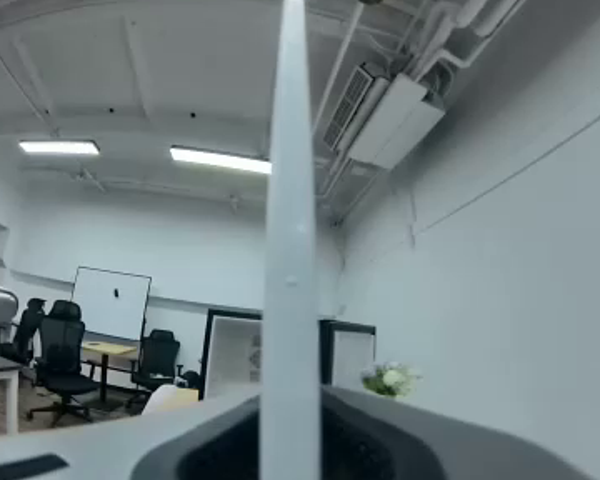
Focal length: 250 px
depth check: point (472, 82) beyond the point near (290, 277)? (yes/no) Yes.
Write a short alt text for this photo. A wide-angle view of a white-walled office with black chairs, a whiteboard and exposed ceiling pipes, split by a pale vertical bar.
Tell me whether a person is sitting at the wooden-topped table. No, nobody is there.
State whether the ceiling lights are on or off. The ceiling lights are on.
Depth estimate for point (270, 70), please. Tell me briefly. The photo places point (270, 70) at a depth of 2.18m.
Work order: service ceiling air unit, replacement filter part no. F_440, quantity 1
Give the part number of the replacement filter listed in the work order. The replacement filter's part number is F_440.
